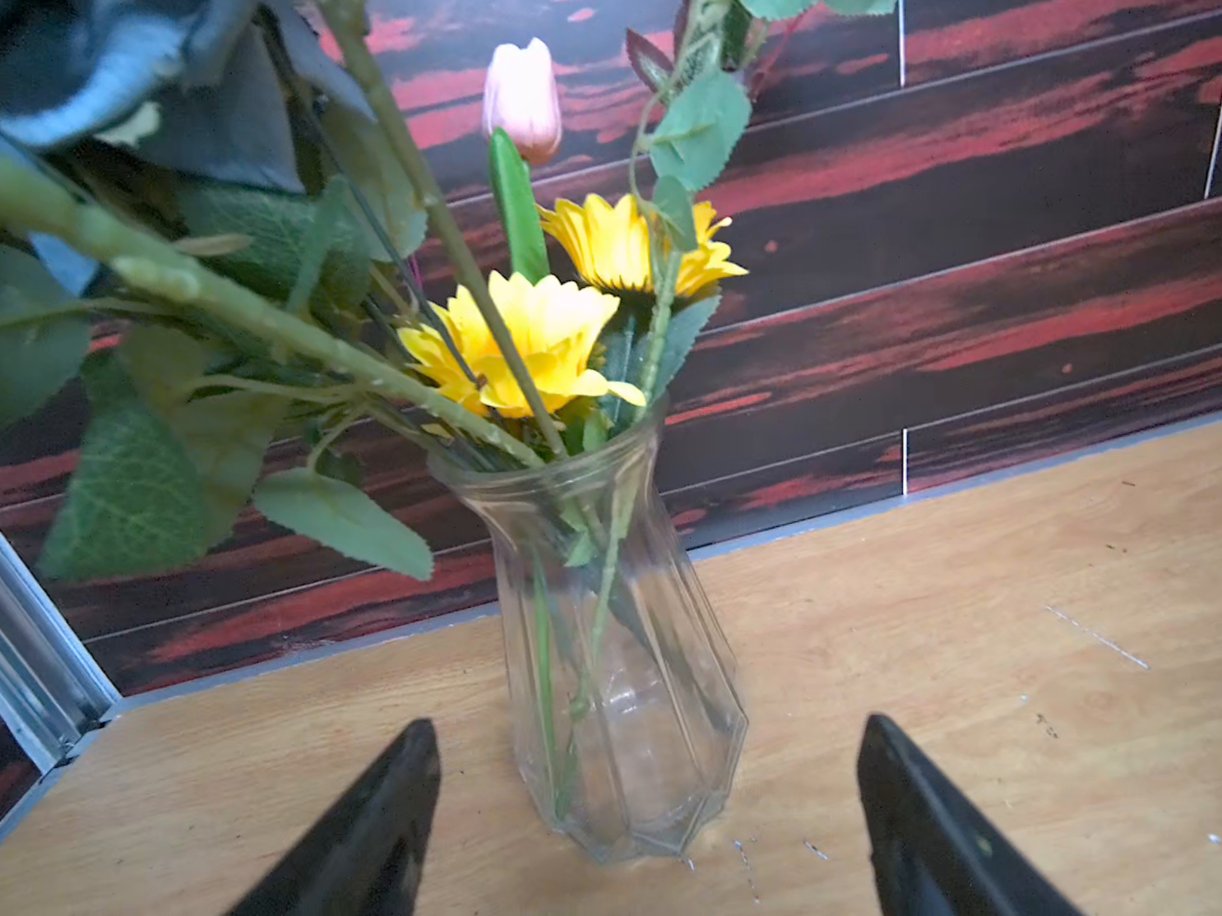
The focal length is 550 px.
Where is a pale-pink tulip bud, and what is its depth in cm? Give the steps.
Pixel: (522, 85)
Opposite edges: (484, 106), (557, 99)
Size in the image = √((557 - 484)² + (106 - 99)²) = 73 px
Actual size ≈ 3.1 cm
Depth = focal length × actual size / size in the image = 550 × 3.1 / 73 = 23.4 cm
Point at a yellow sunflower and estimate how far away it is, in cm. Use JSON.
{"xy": [555, 314], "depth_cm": 16.1}
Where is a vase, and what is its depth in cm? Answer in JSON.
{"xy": [604, 543], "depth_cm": 19.0}
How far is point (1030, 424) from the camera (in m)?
0.44
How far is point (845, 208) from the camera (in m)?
0.37
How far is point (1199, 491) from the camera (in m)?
0.36
